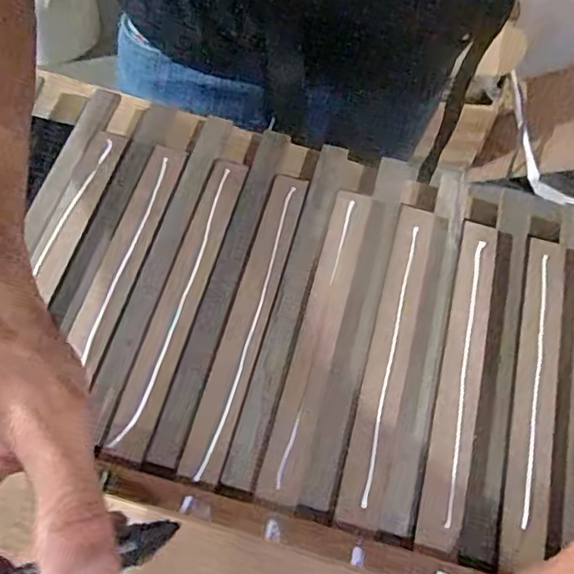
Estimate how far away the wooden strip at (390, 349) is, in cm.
28.8
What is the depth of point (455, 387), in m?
0.283
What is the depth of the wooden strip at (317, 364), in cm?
29.4
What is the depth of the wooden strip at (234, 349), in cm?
29.7
